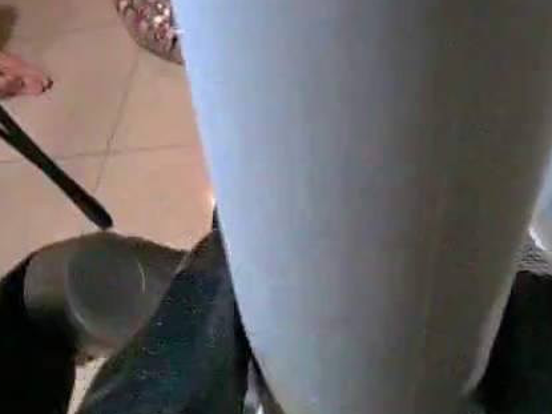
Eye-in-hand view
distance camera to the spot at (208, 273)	3.3 in.
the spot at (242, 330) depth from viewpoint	3.1 in.
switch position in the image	No switch in view.
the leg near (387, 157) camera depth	1.9 in.
